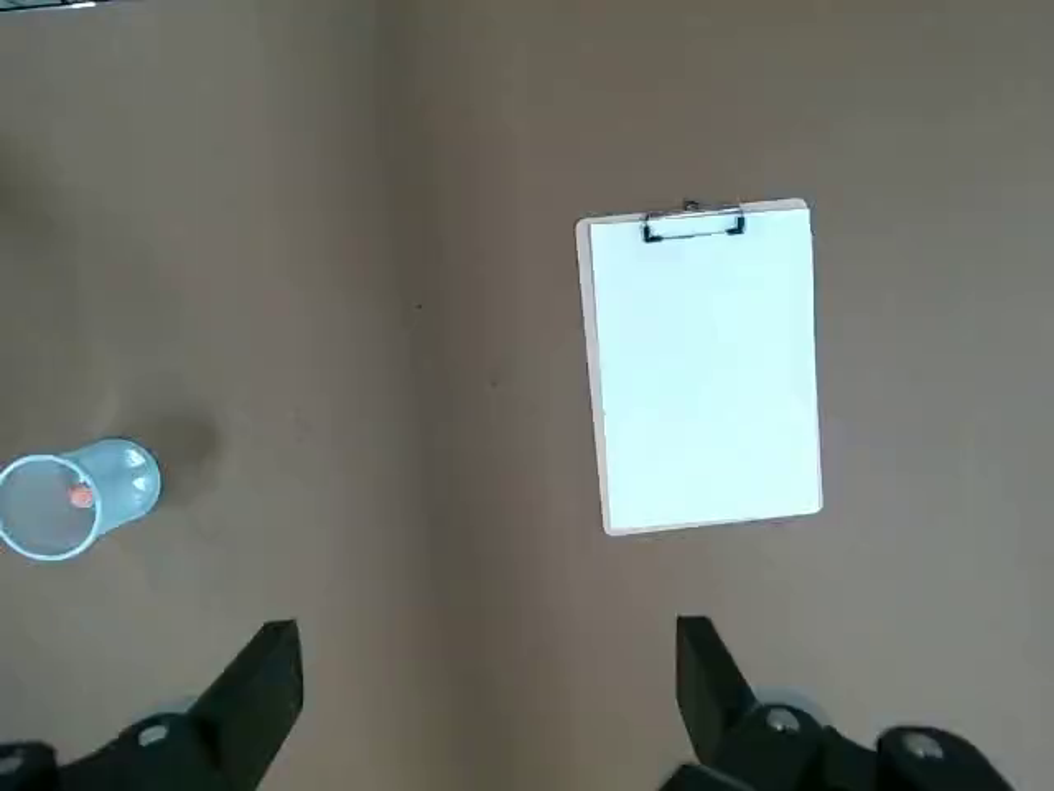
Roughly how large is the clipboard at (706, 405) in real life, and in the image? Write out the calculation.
Real span ≈ 31.3 cm
Opposite edges: (691, 201), (716, 523)
Span in pixels = √((716 - 691)² + (523 - 201)²) = 323 px
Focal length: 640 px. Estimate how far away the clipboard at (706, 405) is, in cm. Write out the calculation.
Depth = focal length × real span / span in pixels = 640 × 31.3 / 323 = 62.0 cm
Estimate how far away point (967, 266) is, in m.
0.608
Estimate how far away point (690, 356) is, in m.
0.611
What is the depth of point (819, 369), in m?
0.617
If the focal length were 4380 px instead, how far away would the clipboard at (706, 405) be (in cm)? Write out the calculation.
Depth = focal length × real span / span in pixels = 4380 × 31.3 / 323 = 424.4 cm
